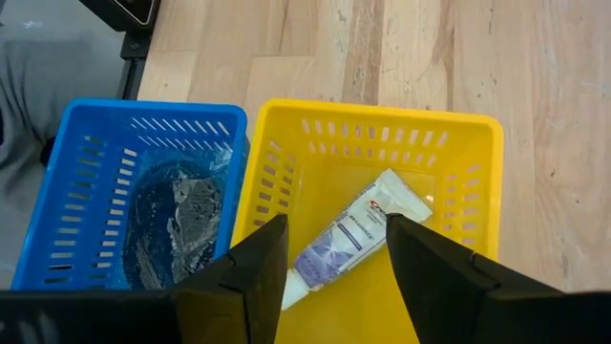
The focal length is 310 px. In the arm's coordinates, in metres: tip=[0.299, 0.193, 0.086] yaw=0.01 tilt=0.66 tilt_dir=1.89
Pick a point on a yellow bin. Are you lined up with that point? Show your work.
Yellow bin: at (477, 191)
Where the gripper would land, going straight down: (352, 237)
Error right in the picture ≈ 0.059 m
Error up in the picture ≈ 0.018 m
Picture right, in the arm's axes = (cos(yaw), sin(yaw)) = (cos(0.01), sin(0.01)) = (1.000, 0.010)
Picture up, in the arm's axes = (-sin(yaw), cos(yaw)) = (-0.010, 1.000)
Move = error right × picture right + error up × picture up = 0.059 × (1.000, 0.010) + 0.018 × (-0.010, 1.000) = (0.059, 0.019) m
Target = tip + move = (0.299, 0.193) + (0.059, 0.019) = (0.358, 0.212) m
Distance to move = √(0.059² + 0.019²) = 0.062 m
Lined up (within 0.02 m)? 0.062 ≥ 0.02, so no
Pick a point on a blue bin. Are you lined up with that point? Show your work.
Blue bin: at (95, 124)
Where the gripper would land, going straight down: (352, 237)
Error right in the picture ≈ -0.149 m
Error up in the picture ≈ 0.065 m
Picture right, in the arm's axes = (cos(yaw), sin(yaw)) = (cos(0.01), sin(0.01)) = (1.000, 0.010)
Picture up, in the arm's axes = (-sin(yaw), cos(yaw)) = (-0.010, 1.000)
Move = error right × picture right + error up × picture up = -0.149 × (1.000, 0.010) + 0.065 × (-0.010, 1.000) = (-0.150, 0.064) m
Target = tip + move = (0.299, 0.193) + (-0.150, 0.064) = (0.149, 0.257) m
Distance to move = √((-0.150)² + 0.064²) = 0.163 m
Lined up (within 0.02 m)? 0.163 ≥ 0.02, so no
